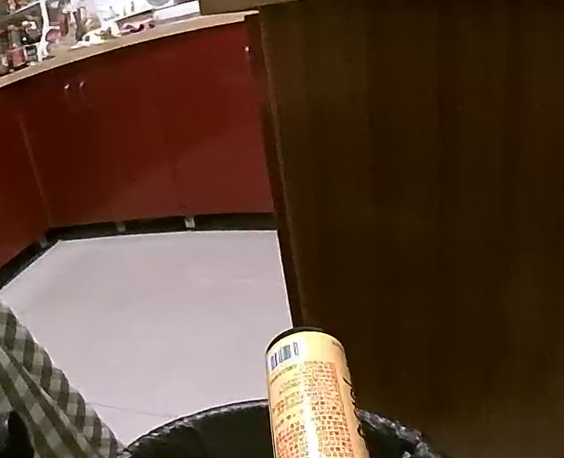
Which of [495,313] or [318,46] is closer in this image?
[318,46]

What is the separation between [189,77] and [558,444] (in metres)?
1.515

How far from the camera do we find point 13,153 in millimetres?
1894

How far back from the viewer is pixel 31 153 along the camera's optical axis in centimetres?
197.2

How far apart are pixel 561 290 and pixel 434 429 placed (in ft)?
0.832

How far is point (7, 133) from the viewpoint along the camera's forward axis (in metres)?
1.853

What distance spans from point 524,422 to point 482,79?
0.410 metres

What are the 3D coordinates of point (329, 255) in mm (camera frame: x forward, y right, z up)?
(539, 49, -28)

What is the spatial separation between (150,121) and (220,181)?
33.6 centimetres

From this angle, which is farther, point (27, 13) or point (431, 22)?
point (27, 13)

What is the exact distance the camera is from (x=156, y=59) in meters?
1.674

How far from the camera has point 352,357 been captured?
0.586 meters

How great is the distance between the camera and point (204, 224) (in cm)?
197.8

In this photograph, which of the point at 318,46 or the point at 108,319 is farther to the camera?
the point at 108,319

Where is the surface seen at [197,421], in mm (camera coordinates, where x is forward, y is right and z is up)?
(280, -50, -108)

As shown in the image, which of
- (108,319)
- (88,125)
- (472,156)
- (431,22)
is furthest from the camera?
(88,125)

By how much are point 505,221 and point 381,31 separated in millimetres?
209

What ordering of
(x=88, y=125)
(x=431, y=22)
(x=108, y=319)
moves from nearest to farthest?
(x=431, y=22)
(x=108, y=319)
(x=88, y=125)

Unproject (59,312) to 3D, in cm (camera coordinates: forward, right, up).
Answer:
(159.8, -74.1, -24.1)

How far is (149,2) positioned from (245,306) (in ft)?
4.983

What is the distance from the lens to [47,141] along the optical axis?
6.345 feet

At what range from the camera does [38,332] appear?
1.499 m

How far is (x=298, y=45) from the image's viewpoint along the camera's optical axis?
1.487 ft
